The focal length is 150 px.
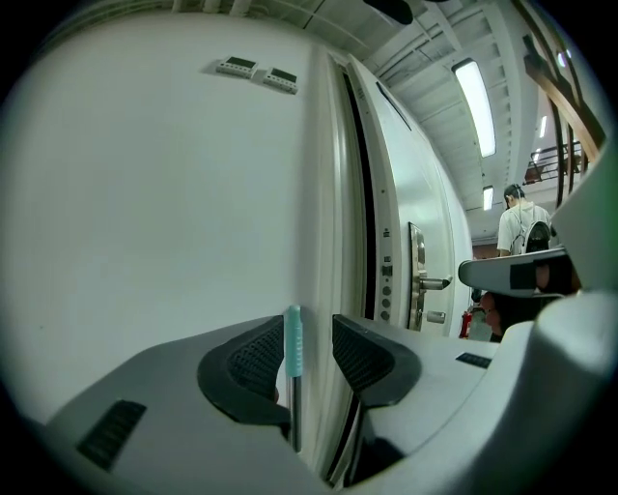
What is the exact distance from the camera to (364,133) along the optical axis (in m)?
0.350

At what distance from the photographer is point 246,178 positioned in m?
0.198

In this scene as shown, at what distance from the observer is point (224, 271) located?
173 millimetres

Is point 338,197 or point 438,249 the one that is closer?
point 338,197

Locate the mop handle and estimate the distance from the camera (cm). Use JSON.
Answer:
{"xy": [294, 336], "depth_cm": 19.0}

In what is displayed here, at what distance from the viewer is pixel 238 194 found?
19.0 centimetres

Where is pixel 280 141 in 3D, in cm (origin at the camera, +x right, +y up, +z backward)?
(-5.3, 19.1, -23.1)

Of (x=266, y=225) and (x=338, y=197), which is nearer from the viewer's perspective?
(x=266, y=225)

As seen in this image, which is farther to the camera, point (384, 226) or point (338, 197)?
point (384, 226)

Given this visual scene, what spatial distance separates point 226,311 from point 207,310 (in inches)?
0.99

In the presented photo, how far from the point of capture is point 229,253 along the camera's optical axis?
179mm

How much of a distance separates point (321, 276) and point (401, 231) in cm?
17.4

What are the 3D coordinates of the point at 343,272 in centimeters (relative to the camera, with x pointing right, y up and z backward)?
(5.7, -4.4, -23.7)

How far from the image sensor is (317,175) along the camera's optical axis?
262mm

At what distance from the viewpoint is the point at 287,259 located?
21.8 cm

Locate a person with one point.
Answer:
[522,226]

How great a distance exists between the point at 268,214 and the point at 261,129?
0.543 ft

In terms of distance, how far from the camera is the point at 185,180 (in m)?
0.154

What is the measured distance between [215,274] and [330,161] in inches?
10.92
